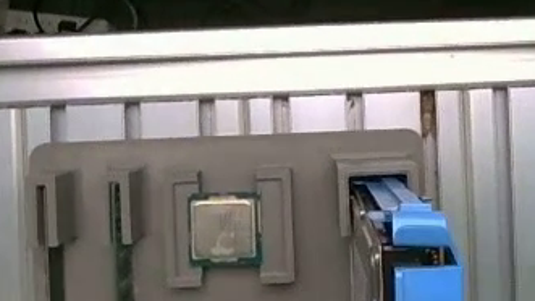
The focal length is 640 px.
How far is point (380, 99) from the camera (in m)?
0.347
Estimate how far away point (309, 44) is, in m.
0.345
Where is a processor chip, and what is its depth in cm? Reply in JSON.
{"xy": [222, 220], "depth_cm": 32.2}
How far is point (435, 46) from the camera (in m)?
0.349
